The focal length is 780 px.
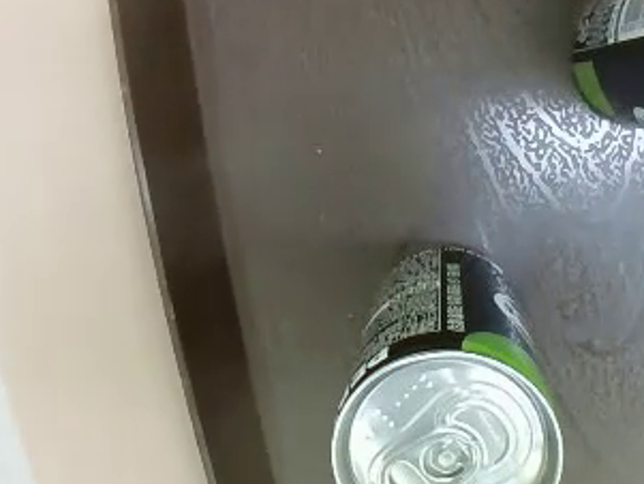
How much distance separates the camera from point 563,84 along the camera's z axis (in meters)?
0.259

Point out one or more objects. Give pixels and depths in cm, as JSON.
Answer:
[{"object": "brown tray", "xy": [285, 121], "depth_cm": 27.3}]

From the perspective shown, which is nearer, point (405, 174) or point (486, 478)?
point (486, 478)

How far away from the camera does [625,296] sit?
10.72 inches

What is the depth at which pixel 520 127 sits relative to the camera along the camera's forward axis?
264mm

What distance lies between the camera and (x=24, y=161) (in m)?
0.289

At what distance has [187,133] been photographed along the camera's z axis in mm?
272

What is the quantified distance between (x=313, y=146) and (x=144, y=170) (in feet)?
0.196

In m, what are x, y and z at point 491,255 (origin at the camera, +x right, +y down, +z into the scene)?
(0.060, 0.005, 0.274)

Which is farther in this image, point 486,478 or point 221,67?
point 221,67

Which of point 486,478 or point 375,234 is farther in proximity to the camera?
point 375,234

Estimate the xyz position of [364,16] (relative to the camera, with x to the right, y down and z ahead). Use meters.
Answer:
(0.013, -0.079, 0.262)

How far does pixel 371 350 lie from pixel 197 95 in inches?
5.16

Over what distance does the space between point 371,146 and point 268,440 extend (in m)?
0.121

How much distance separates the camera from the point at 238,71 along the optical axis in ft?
0.890

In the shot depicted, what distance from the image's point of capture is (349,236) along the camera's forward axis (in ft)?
0.916

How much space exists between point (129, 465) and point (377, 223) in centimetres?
14.7

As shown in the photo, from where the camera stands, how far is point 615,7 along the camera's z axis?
0.196 m
